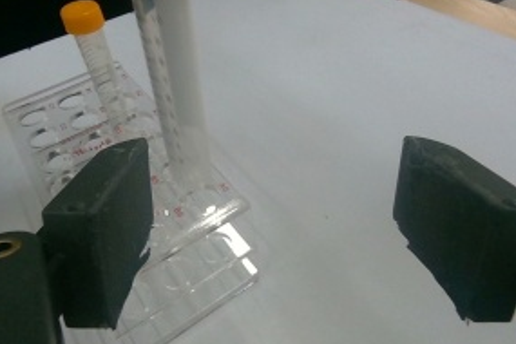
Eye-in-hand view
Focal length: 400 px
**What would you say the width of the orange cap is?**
2.1 cm

